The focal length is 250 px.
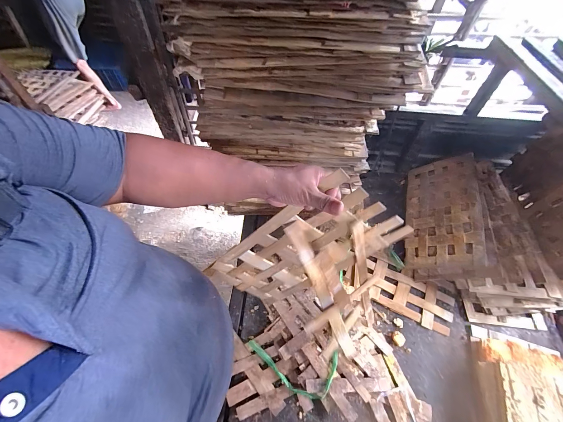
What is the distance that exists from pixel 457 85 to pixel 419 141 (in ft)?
1.381

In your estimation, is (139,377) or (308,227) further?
(308,227)

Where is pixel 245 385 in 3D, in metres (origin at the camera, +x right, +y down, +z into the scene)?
(-0.092, 0.450, 0.650)

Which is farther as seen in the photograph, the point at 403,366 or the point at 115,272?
the point at 403,366

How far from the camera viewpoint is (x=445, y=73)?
1057mm

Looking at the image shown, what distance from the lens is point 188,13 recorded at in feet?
1.547

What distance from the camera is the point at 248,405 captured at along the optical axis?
0.624m

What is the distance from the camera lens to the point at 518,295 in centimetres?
71.2

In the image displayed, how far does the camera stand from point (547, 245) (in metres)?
0.836

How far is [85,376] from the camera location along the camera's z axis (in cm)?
17.4

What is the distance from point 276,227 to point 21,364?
1.286ft

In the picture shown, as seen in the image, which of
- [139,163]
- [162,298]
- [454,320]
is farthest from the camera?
[454,320]

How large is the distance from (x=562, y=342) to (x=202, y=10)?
4.242 feet

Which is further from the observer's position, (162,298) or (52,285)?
(162,298)

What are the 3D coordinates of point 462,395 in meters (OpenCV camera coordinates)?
(0.488, 0.496, 0.677)

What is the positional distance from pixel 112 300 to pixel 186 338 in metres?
0.113

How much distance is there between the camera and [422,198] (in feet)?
3.175

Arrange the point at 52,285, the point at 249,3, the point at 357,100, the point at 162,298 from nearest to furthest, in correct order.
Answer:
the point at 52,285 → the point at 162,298 → the point at 249,3 → the point at 357,100

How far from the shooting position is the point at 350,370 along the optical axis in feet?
2.213

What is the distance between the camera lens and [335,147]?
2.322ft

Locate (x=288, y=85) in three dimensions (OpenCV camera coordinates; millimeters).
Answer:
(15, -280, 562)

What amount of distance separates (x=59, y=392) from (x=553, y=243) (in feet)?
4.009

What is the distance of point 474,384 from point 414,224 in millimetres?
491
